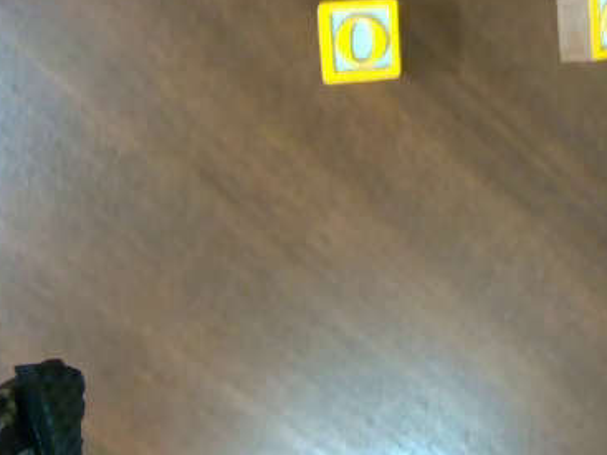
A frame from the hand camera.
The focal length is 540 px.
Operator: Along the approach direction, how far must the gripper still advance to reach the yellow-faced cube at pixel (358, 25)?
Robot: around 144 mm
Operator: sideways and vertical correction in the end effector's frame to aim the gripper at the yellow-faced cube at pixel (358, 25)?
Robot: 5 mm to the right, 41 mm up
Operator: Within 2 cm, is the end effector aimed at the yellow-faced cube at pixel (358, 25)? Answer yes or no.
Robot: no
